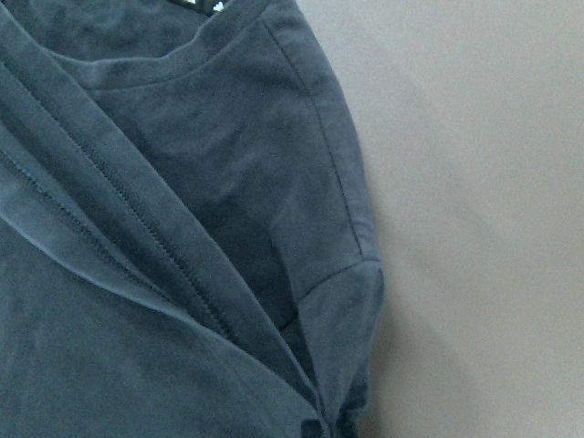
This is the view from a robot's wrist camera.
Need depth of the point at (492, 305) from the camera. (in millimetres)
roughly 184 mm
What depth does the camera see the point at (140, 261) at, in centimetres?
roughly 18.8 cm
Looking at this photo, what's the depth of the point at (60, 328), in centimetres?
roughly 19.7 cm
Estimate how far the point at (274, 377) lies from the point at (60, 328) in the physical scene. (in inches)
roughly 4.2 in
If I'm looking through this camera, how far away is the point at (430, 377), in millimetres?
roughly 182 mm
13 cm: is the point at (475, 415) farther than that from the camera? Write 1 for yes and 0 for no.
1
